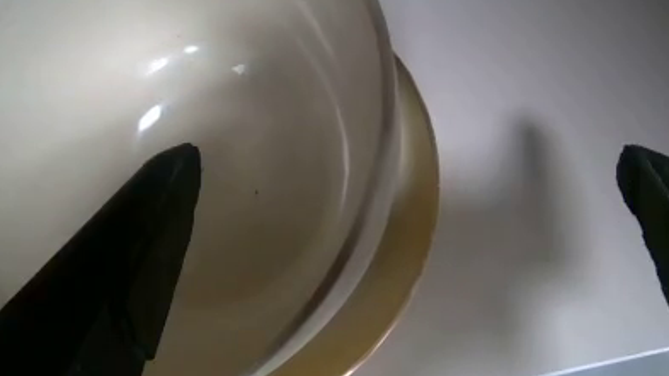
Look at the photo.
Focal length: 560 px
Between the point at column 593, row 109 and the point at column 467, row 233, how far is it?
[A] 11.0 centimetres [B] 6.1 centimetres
[B]
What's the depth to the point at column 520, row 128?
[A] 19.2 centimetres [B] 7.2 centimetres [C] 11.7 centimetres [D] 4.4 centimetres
[A]
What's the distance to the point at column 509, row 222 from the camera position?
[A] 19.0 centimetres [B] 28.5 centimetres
[A]
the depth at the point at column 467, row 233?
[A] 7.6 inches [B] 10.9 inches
[A]
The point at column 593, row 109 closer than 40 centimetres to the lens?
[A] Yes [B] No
[A]
